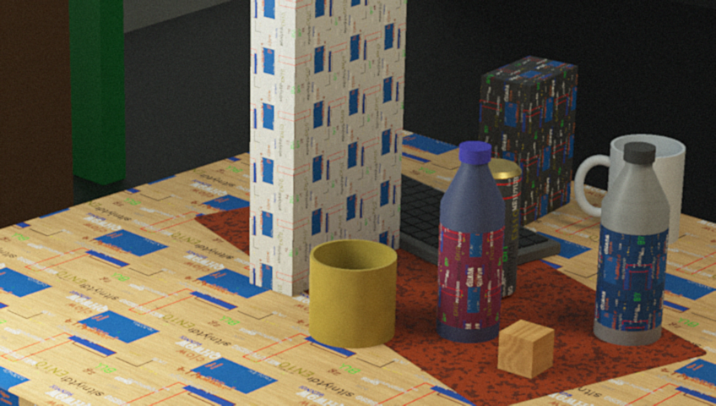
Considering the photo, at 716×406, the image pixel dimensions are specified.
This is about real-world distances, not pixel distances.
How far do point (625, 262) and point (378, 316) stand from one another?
23.7 centimetres

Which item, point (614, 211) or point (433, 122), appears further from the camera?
point (433, 122)

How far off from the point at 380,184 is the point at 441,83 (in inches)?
117.70

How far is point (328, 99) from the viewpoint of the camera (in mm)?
2157

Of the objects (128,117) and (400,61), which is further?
(128,117)

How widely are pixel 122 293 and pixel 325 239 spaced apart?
0.21 metres

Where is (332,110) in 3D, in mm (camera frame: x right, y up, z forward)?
(-25, 91, 2167)

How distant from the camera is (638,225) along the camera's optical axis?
2047mm

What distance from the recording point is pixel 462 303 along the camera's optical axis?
81.62 inches

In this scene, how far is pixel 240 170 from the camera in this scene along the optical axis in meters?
2.54

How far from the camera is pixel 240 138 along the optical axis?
15.781 feet

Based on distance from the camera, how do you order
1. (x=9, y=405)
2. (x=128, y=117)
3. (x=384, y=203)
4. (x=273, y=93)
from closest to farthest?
1. (x=9, y=405)
2. (x=273, y=93)
3. (x=384, y=203)
4. (x=128, y=117)

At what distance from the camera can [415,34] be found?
563.9 cm

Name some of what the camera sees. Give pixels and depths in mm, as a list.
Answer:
- bottle (632, 253): 2057 mm

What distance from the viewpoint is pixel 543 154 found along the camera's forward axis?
2387mm

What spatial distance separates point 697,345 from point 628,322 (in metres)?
0.07

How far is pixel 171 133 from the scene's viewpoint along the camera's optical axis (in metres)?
4.83

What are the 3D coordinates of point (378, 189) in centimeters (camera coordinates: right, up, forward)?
(2.1, 1.4, 226.1)
